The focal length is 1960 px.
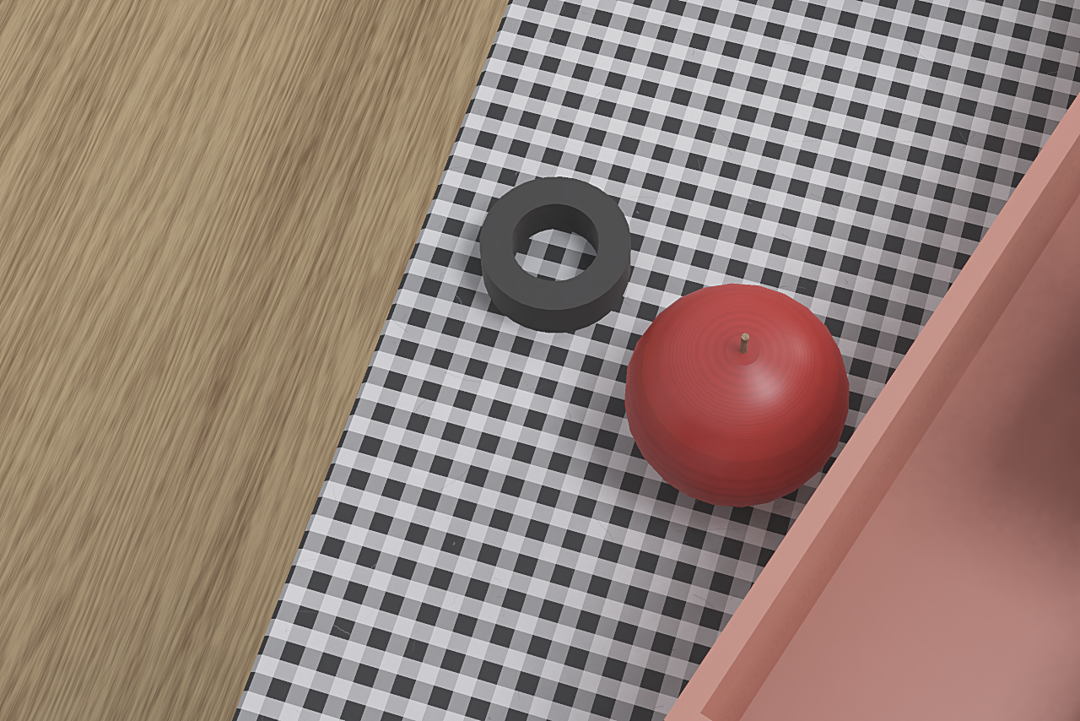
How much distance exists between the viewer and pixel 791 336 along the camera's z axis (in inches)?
25.33

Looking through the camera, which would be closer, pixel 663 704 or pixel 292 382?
pixel 663 704

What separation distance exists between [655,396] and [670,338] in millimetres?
20

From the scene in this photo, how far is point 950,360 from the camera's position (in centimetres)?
63.5

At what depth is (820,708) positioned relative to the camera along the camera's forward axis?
655 millimetres

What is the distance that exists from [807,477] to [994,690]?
3.73 inches

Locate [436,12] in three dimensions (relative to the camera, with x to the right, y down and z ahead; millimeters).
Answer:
(-80, -268, 1514)

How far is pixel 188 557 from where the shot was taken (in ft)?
4.36

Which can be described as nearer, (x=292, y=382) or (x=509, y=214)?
(x=509, y=214)

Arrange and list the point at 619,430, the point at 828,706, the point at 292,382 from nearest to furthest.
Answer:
the point at 828,706 → the point at 619,430 → the point at 292,382

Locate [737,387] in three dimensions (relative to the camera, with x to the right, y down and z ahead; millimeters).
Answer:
(64, 9, 634)

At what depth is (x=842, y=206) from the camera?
0.74 m

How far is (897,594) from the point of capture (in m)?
0.67

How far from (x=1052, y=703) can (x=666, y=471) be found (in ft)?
0.49

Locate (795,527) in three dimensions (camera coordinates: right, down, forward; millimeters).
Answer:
(73, 47, 559)

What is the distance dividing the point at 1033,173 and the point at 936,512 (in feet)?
0.45

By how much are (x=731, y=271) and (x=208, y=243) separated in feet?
2.53

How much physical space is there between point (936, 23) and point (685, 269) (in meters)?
0.15

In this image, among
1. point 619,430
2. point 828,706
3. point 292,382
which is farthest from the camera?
point 292,382

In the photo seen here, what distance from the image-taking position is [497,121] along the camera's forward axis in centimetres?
76.0

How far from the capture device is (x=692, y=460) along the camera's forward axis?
643mm

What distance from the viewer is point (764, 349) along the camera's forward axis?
0.64m
